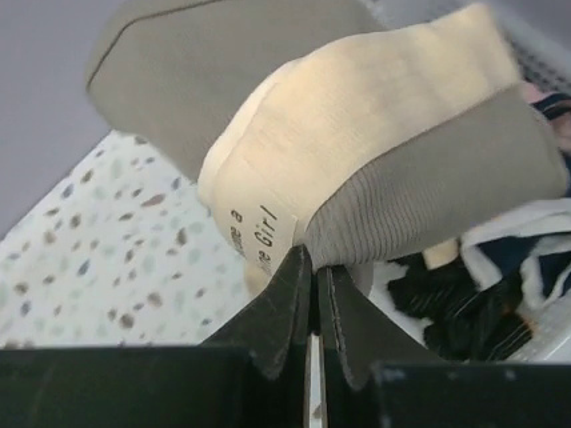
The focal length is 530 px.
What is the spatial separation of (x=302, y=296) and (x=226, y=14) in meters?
0.128

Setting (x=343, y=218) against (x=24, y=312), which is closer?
(x=343, y=218)

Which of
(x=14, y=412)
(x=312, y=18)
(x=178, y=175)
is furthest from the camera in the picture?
(x=178, y=175)

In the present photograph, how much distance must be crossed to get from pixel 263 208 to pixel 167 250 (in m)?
0.496

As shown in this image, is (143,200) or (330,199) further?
(143,200)

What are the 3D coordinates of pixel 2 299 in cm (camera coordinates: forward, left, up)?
(66.1, 34.4, -10.4)

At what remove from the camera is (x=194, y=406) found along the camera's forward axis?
33 millimetres

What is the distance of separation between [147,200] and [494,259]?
41.3 centimetres

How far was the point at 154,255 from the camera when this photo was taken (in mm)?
615

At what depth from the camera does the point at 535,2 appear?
40.9cm

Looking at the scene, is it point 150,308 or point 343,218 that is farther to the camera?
point 150,308

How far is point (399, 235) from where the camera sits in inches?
5.21

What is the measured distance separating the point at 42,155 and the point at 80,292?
0.169 metres

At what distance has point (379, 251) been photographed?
0.131 meters

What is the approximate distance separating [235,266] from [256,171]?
455 mm

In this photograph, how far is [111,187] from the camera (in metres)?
0.655

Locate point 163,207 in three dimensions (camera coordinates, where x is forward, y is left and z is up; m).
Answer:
(0.626, 0.142, 0.008)

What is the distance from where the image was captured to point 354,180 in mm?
125

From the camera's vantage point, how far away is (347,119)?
12.9cm

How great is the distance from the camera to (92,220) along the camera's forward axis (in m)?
0.651

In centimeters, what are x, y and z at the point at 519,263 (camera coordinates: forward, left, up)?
(37.8, -17.3, -3.7)

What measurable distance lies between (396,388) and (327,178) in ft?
0.314

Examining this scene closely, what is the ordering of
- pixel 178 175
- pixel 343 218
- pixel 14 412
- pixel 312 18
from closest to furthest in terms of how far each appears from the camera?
pixel 14 412 < pixel 343 218 < pixel 312 18 < pixel 178 175
